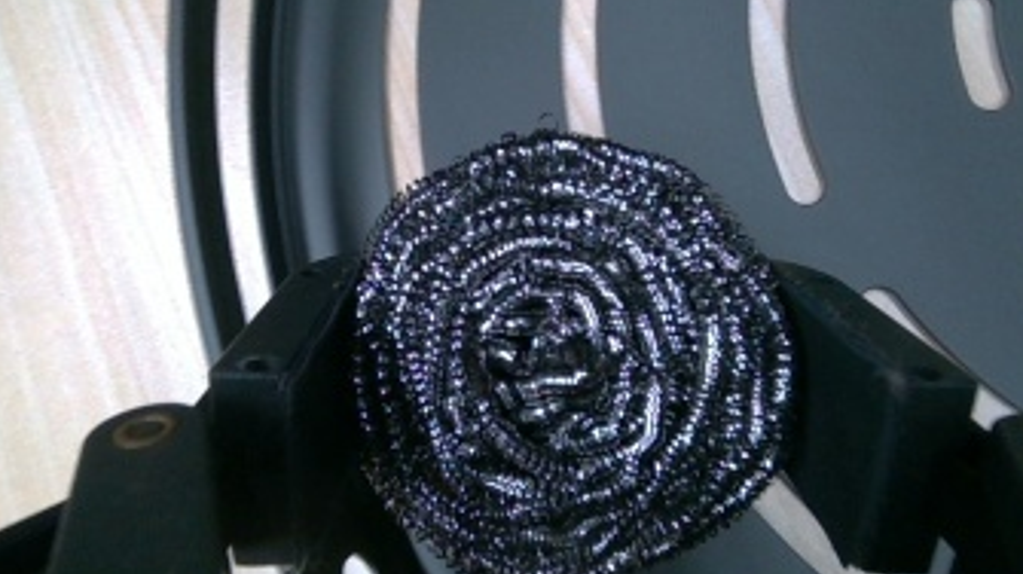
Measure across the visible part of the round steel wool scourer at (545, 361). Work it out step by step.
Actual size ≈ 5.3 cm
Endpoints: (359, 355), (792, 371)
Size in the image = sqrt((792 - 359)^2 + (371 - 355)^2) = 433 px
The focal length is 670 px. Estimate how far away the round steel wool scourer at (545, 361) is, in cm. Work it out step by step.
Depth = focal length * actual size / size in the image = 670 * 5.3 / 433 = 8.2 cm
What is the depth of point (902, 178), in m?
0.133
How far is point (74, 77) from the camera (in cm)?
16.4
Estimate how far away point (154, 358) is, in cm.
15.2
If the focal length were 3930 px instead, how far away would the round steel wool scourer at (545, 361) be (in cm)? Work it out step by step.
Depth = focal length * actual size / size in the image = 3930 * 5.3 / 433 = 48.1 cm
